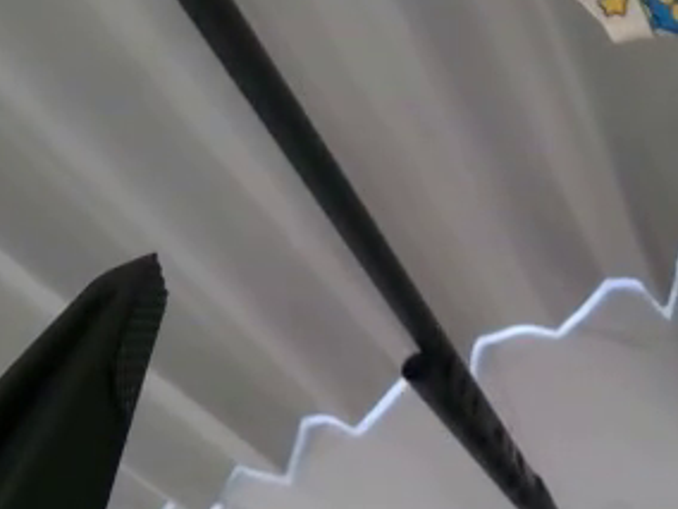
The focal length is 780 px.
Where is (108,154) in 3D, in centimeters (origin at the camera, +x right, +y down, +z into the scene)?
(-29.8, -13.0, 104.8)

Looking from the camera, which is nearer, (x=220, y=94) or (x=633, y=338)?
(x=220, y=94)

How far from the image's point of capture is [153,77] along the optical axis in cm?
100.5

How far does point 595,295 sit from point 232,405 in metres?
0.669

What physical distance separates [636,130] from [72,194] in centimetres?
80.6

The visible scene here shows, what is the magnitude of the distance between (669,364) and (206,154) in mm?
789

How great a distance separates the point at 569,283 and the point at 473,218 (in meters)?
0.237

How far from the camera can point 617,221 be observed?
124.2cm

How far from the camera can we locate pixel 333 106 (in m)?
1.076

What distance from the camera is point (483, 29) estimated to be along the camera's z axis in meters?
1.021

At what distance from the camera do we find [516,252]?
127.3cm

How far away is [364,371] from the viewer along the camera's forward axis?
139.5cm

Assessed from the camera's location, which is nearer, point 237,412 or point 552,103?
point 552,103

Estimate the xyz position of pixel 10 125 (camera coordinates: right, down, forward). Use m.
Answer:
(-0.402, -0.158, 0.998)

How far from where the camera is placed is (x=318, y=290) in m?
1.271

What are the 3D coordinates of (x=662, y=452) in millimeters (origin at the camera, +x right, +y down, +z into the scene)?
(492, 300, 1122)

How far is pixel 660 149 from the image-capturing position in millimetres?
1154

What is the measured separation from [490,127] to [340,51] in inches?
9.83

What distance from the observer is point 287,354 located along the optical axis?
1.326 m

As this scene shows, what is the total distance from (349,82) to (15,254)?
51.1cm
